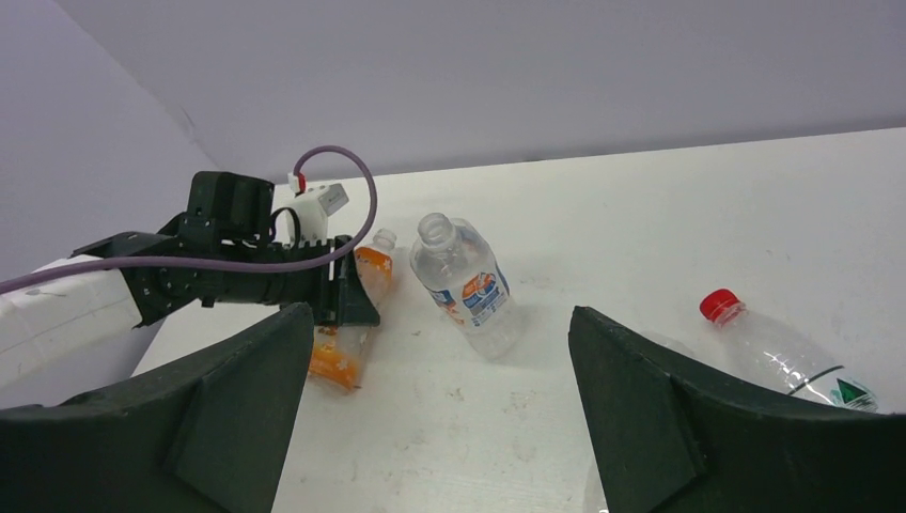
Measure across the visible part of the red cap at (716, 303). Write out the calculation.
Real size ≈ 3.0 cm
Edges: (704, 313), (731, 292)
Size in pixels = √((731 − 704)² + (313 − 292)²) = 34 px
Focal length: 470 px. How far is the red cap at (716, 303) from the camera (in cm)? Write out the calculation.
Distance from the camera = focal length × real size ÷ size in pixels = 470 × 3.0 ÷ 34 = 41.5 cm
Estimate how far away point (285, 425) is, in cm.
12.5
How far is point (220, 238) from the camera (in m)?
0.41
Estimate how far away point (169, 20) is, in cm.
60.8
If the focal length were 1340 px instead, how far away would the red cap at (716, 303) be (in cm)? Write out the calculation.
Distance from the camera = focal length × real size ÷ size in pixels = 1340 × 3.0 ÷ 34 = 118.2 cm
